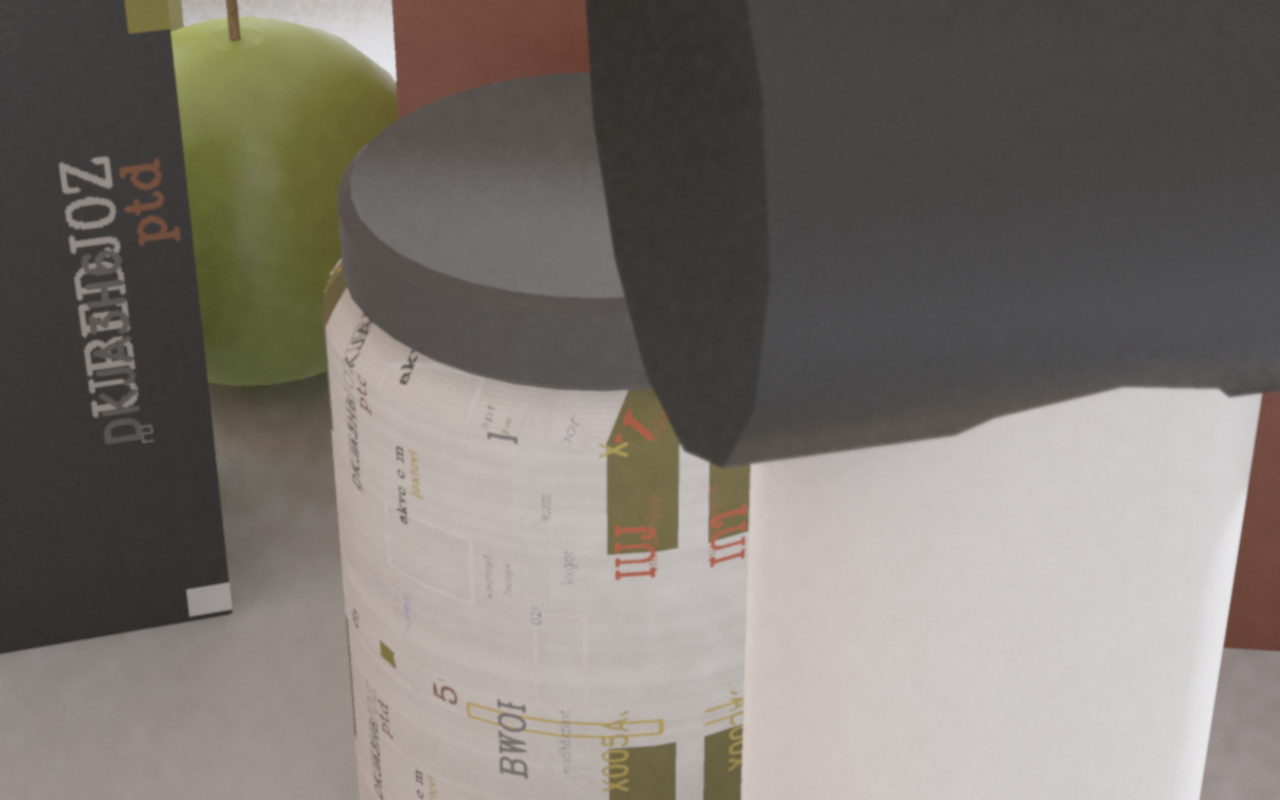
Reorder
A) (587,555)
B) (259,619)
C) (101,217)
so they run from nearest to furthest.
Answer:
(587,555), (101,217), (259,619)

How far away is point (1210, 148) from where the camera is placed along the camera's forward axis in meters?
0.196

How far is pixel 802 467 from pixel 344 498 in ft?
0.534

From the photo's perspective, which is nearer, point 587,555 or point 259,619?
point 587,555

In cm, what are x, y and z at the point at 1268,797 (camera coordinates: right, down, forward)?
(11.0, 7.0, 43.8)

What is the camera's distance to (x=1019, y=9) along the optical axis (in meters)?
0.191

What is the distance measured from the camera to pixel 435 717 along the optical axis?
381 millimetres

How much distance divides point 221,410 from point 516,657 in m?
0.197

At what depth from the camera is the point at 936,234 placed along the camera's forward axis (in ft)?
0.632

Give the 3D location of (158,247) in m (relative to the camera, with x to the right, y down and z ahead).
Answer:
(-0.084, -0.027, 0.437)

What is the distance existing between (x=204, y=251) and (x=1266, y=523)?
0.710ft

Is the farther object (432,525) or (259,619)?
(259,619)

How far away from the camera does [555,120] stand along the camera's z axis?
1.267 ft

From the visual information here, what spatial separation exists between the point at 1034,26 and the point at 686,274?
4.1 centimetres

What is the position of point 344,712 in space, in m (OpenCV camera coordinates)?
(-0.054, 0.057, 0.457)

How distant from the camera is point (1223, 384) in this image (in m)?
0.218

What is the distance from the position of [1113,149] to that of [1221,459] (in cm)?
4.4

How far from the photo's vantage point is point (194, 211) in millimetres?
506

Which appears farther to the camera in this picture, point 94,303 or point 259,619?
point 259,619

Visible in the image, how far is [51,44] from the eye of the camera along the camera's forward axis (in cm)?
41.3

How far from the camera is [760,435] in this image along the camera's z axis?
0.206 m

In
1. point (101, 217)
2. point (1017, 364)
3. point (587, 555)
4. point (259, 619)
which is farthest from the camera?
point (259, 619)
